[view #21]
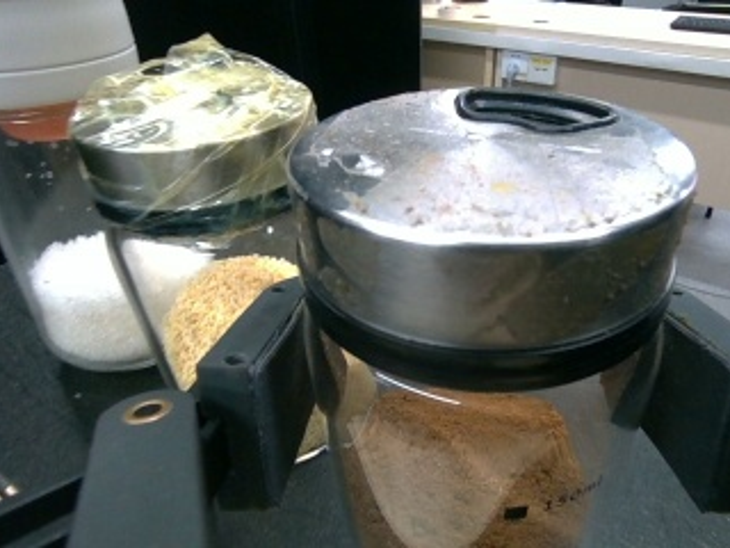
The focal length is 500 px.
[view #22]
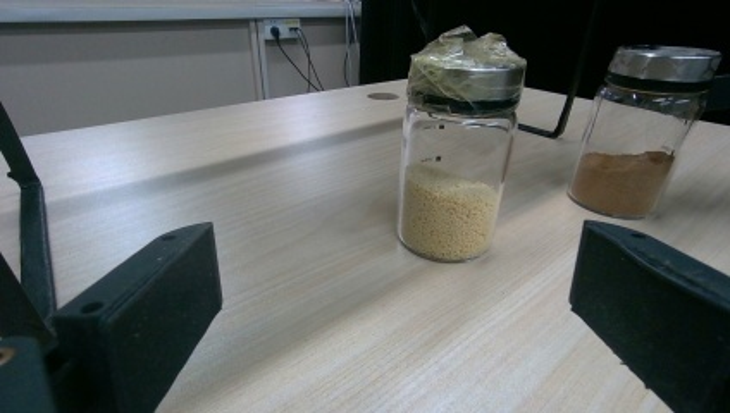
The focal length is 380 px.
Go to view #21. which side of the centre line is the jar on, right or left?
Left.
